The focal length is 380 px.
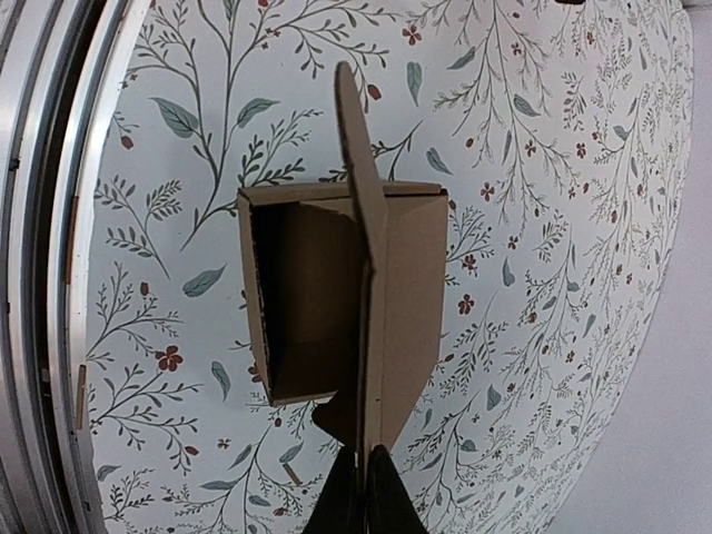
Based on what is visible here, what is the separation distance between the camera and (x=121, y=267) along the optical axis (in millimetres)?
197

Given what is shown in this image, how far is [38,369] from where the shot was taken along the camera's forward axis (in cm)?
19.1

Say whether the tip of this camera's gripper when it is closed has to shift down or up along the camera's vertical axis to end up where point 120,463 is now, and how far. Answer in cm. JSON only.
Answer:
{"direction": "down", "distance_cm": 9.7}

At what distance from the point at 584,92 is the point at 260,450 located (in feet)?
1.441

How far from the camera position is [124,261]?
0.197 m

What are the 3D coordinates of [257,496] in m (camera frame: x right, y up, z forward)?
(-0.085, -0.197, 0.274)

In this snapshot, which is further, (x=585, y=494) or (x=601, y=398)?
(x=585, y=494)

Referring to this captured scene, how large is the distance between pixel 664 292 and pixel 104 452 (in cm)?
73.0

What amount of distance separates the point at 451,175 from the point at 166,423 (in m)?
0.273

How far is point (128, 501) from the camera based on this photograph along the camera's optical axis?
229mm

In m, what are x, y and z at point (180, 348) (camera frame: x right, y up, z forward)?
(-0.114, -0.054, 0.222)

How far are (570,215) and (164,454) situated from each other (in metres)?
0.413

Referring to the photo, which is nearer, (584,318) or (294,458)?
(294,458)

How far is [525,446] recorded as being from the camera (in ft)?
1.335

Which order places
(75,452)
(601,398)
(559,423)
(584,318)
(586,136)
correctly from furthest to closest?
(601,398)
(559,423)
(584,318)
(586,136)
(75,452)

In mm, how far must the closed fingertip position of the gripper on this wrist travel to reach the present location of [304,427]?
198

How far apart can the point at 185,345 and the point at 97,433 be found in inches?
4.08

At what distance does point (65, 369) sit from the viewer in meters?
0.200

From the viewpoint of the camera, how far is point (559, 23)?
10.88 inches

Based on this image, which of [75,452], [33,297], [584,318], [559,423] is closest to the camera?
[33,297]

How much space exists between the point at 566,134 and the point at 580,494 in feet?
2.008

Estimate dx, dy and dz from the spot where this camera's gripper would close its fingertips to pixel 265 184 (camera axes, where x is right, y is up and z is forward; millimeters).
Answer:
(-56, 101, 126)

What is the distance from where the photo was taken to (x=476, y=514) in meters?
0.413

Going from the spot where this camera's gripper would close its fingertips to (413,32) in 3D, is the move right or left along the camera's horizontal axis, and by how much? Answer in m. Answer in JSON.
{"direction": "right", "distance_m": 0.038}

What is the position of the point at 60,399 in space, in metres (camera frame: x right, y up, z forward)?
(-0.213, -0.097, 0.202)

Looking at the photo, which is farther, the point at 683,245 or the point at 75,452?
the point at 683,245

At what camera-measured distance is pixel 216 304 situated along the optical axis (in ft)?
0.740
